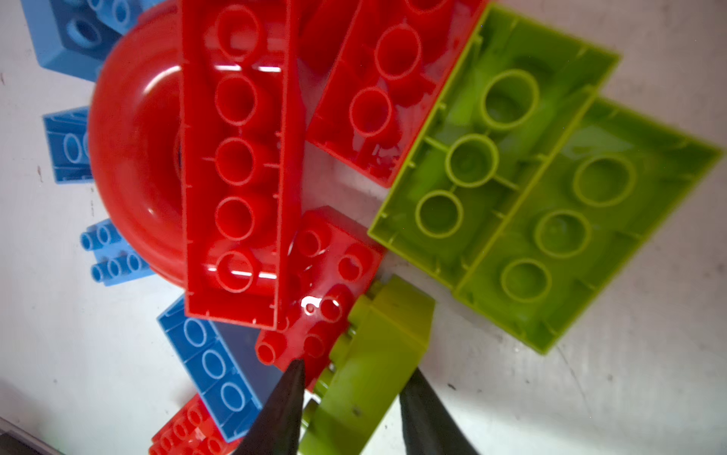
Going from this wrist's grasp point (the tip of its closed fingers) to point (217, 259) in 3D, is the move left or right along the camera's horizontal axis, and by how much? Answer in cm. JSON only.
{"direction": "left", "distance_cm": 4.8}

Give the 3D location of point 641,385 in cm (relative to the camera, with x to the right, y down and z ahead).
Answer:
(9.6, 4.9, 8.5)

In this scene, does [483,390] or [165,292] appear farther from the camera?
[165,292]

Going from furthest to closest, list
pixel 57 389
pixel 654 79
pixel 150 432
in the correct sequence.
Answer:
1. pixel 57 389
2. pixel 150 432
3. pixel 654 79

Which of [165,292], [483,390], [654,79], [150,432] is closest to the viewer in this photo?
[654,79]

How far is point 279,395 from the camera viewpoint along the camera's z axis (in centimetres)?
7.3

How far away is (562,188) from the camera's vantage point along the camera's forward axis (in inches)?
3.01

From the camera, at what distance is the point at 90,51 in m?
0.116

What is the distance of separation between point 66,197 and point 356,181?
207mm

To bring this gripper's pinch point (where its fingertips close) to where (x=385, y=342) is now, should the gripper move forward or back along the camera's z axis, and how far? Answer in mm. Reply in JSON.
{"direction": "back", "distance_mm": 18}

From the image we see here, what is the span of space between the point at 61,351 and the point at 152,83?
0.248 meters

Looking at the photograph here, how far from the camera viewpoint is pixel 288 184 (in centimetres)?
8.4

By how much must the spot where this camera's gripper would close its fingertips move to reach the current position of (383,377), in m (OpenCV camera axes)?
(0.009, -0.008, -0.017)

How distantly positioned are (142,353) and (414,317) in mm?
190

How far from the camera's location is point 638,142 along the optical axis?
0.228 feet

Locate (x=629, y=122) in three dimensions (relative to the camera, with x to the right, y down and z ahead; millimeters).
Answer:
(72, -26, 67)

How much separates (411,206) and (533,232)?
0.038 meters

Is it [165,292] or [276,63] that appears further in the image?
[165,292]

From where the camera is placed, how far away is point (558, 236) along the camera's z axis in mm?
78

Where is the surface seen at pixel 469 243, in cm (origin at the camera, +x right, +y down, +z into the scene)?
(3.9, 0.5, 8.5)

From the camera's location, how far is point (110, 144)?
0.088 metres

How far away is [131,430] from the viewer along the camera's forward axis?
187mm

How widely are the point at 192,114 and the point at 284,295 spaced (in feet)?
0.202

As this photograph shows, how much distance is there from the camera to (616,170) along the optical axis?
0.233 feet

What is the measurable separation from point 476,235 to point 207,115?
0.095m

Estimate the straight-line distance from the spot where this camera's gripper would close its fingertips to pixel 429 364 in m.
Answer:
0.034
